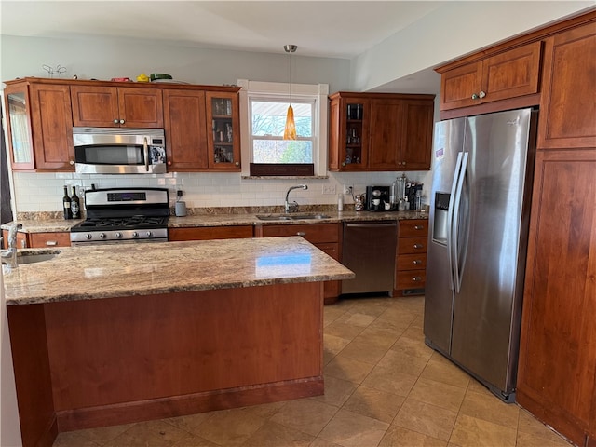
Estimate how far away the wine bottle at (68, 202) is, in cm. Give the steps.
Opposite edges: (65, 185), (68, 219)
Real size ≈ 34.5 cm
Size in the image = √((68 - 65)² + (219 - 185)²) = 34 px
Focal length ≈ 380 px
Distance from the camera = focal length × real size / size in the image = 380 × 34.5 / 34 = 385.6 cm
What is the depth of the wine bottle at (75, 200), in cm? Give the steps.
Opposite edges: (74, 185), (76, 219)
Real size ≈ 34.0 cm
Size in the image = √((76 - 74)² + (219 - 185)²) = 34 px
Distance from the camera = focal length × real size / size in the image = 380 × 34.0 / 34 = 380.0 cm
